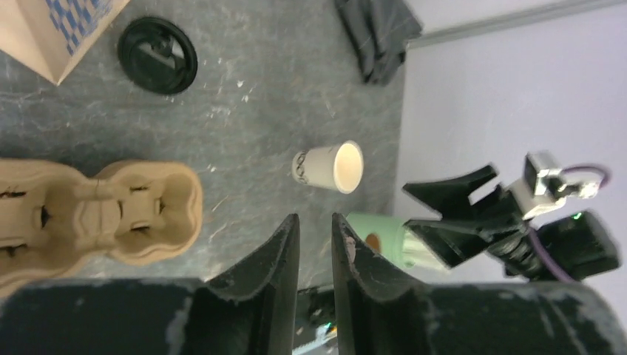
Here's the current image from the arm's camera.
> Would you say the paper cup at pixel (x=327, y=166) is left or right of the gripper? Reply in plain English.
I'd say right.
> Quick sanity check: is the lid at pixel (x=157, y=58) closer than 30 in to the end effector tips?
yes
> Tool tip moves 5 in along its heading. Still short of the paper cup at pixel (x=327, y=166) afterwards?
yes
